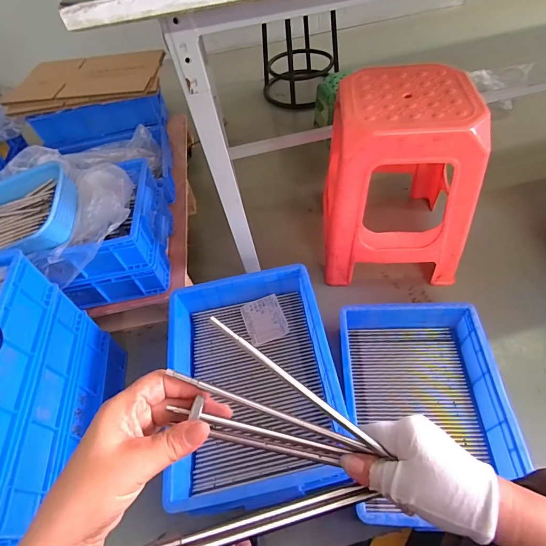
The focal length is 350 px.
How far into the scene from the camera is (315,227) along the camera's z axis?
111.6 cm

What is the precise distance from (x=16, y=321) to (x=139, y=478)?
465mm

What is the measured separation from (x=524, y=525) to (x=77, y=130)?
4.511 feet

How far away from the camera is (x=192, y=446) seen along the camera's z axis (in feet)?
0.887

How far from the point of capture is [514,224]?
1003mm

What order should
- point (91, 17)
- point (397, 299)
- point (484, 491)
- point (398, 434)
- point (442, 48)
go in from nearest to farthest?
point (484, 491) → point (398, 434) → point (91, 17) → point (397, 299) → point (442, 48)

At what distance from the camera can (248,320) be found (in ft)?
2.594

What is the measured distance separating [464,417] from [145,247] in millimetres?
779

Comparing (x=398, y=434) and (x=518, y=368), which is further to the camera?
(x=518, y=368)

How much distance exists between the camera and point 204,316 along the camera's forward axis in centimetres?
82.7

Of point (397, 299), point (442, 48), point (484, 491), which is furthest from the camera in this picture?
point (442, 48)

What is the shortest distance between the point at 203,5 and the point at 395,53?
2.052 m

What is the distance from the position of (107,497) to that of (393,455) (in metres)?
0.214

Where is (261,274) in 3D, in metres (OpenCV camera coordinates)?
(-0.023, 0.001, 0.777)

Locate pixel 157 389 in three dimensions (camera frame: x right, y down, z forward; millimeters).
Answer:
(-94, 95, 293)

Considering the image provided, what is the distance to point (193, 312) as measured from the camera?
0.830m

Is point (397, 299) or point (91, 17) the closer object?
point (91, 17)

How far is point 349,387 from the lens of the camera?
70.1 centimetres

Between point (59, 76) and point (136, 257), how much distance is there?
846 mm

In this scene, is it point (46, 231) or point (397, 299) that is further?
point (397, 299)

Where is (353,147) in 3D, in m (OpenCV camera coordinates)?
(0.158, -0.243, 0.653)

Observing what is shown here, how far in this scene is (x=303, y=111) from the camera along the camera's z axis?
1.514m

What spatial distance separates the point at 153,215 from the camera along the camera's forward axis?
88.7 centimetres
